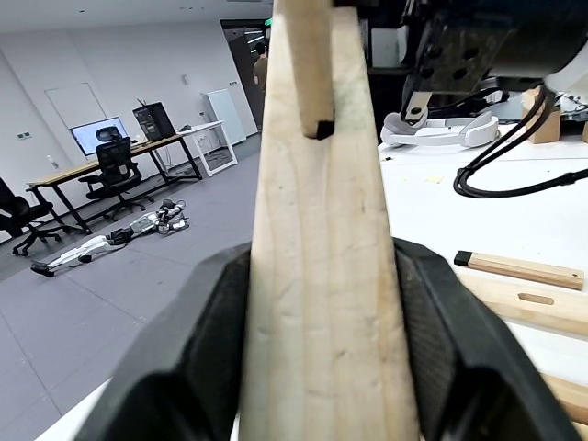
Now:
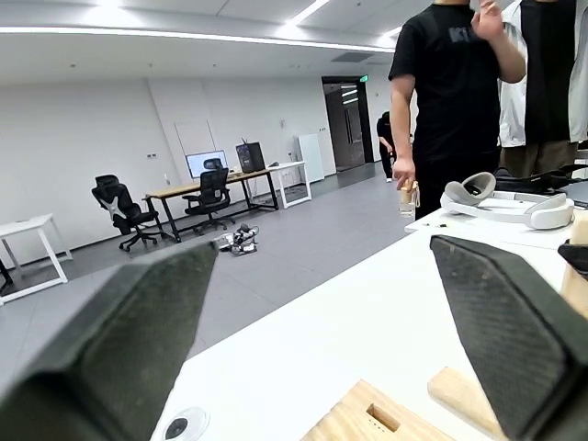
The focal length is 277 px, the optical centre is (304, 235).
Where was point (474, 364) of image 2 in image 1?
on the gripper
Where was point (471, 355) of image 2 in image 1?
on the gripper
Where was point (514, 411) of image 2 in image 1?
on the gripper
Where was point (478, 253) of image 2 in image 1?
on the gripper
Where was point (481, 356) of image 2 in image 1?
on the gripper
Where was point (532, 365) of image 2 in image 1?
on the gripper
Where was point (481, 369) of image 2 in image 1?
on the gripper
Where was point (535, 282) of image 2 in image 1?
on the gripper
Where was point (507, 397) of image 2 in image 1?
on the gripper
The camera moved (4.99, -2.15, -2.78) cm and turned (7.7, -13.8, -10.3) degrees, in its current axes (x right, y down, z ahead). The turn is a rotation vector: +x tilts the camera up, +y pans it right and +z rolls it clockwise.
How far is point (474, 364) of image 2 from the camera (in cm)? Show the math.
Match in image 1: it moves with the camera, so can't triangulate
Depth ≈ 7.6 cm
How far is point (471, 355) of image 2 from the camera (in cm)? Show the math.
Match in image 1: it moves with the camera, so can't triangulate
Depth ≈ 7.7 cm
